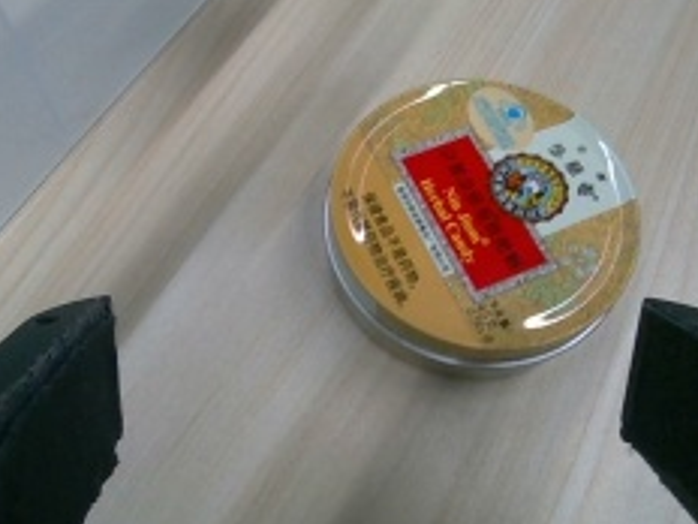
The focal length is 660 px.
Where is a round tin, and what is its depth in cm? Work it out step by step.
Pixel: (482, 209)
Opposite edges: (326, 225), (639, 225)
Size in the image = 639 - 326 = 313 px
Real size ≈ 7.0 cm
Distance = focal length * real size / size in the image = 660 * 7.0 / 313 = 14.8 cm
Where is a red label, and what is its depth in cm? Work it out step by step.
Pixel: (500, 254)
Opposite edges: (436, 149), (514, 278)
Size in the image = sqrt((514 - 436)^2 + (278 - 149)^2) = 151 px
Real size ≈ 3.5 cm
Distance = focal length * real size / size in the image = 660 * 3.5 / 151 = 15.3 cm
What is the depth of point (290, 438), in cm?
15.0
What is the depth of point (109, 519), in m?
0.142
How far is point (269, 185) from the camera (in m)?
0.175
